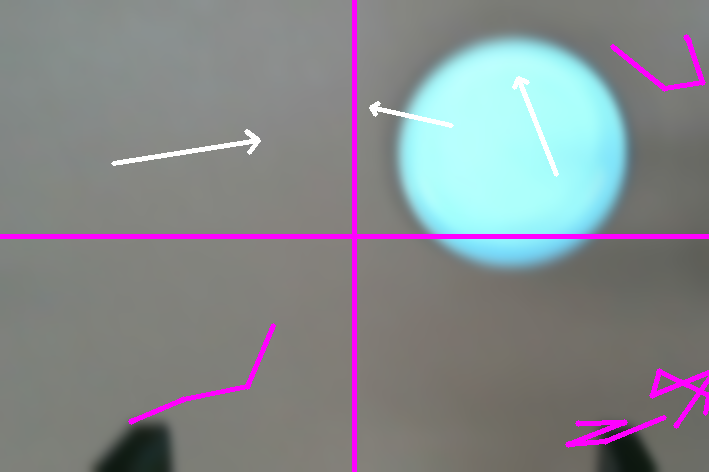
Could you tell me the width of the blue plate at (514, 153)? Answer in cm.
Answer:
18.8 centimeters
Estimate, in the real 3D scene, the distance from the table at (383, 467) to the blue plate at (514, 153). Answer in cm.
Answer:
30.8 centimeters
